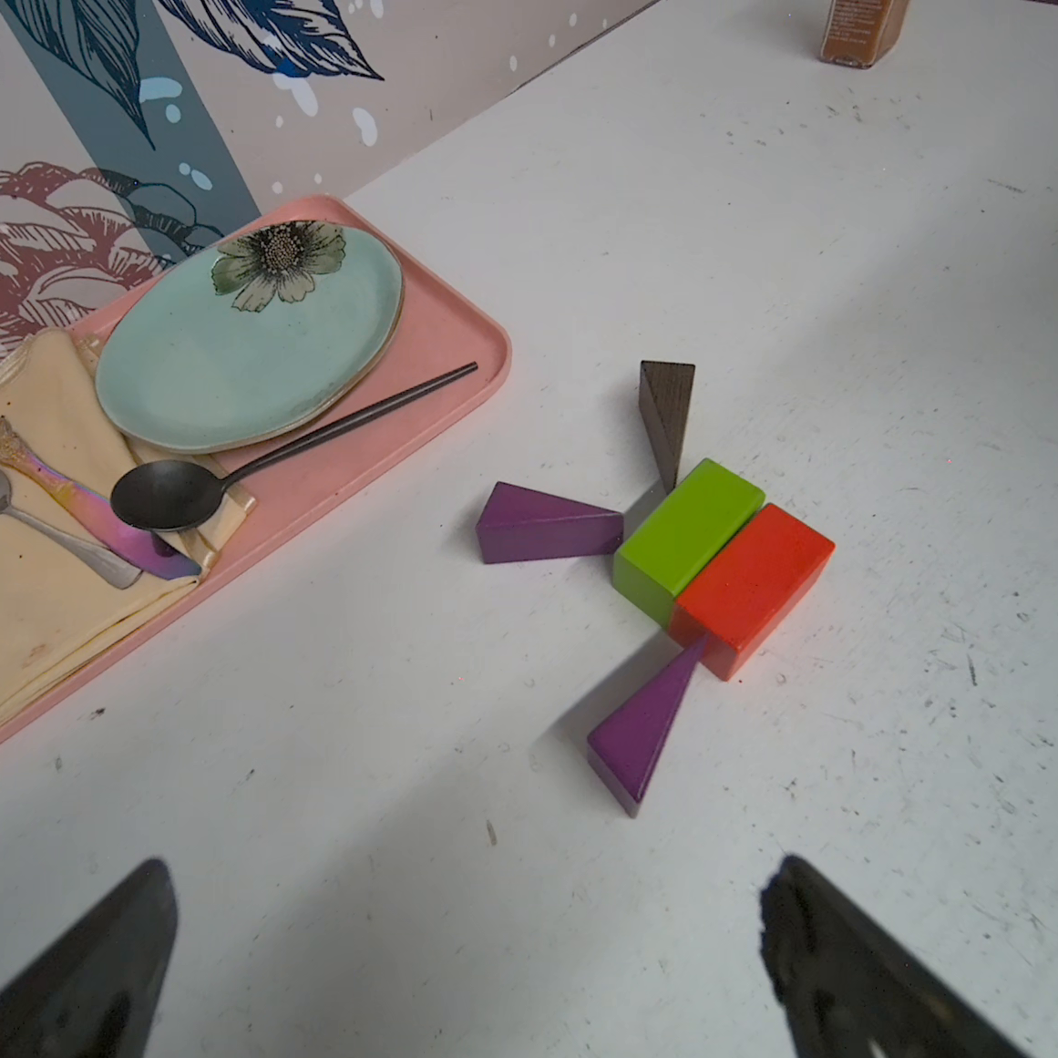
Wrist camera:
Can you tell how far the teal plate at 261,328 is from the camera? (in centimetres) 40.4cm
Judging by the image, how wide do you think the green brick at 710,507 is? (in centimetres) 2.8cm
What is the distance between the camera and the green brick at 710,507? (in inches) 9.9in
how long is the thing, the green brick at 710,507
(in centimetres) 6.6cm
